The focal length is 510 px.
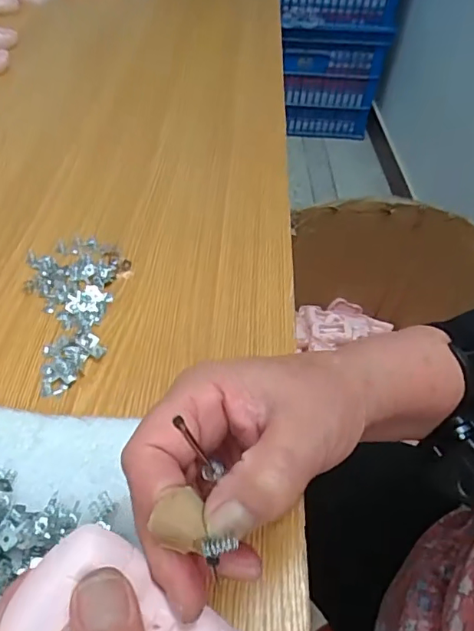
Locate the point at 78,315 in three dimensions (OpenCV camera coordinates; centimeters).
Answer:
(-12.6, 0.1, 39.8)

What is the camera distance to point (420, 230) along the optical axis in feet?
3.76

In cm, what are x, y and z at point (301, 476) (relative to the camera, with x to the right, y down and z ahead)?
(2.2, 5.7, 18.1)

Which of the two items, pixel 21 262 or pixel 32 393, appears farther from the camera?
pixel 21 262

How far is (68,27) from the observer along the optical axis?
1226 mm

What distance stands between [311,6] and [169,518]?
1845 millimetres

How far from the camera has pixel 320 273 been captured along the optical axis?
125.5 centimetres

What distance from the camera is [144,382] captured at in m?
0.36

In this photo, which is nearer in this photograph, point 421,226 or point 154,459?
point 154,459

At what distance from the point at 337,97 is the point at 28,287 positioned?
187.1cm

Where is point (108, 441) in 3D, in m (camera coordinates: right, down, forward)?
(-0.081, 0.079, 0.314)

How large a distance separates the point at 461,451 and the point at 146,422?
178mm

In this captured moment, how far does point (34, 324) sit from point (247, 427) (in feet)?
0.83

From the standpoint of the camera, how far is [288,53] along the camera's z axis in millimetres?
1805

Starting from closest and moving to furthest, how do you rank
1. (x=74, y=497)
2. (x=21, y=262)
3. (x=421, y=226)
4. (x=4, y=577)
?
(x=4, y=577) < (x=74, y=497) < (x=21, y=262) < (x=421, y=226)

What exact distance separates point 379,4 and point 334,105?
0.40 metres

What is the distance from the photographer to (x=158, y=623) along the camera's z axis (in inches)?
7.01

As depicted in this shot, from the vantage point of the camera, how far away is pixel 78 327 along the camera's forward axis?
0.39 meters

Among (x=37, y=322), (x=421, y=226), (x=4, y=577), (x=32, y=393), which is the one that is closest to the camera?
(x=4, y=577)

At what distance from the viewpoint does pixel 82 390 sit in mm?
351

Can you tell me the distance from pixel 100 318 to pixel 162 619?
0.26 meters

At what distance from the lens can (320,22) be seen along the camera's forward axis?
1.72m

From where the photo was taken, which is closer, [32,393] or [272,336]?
[32,393]
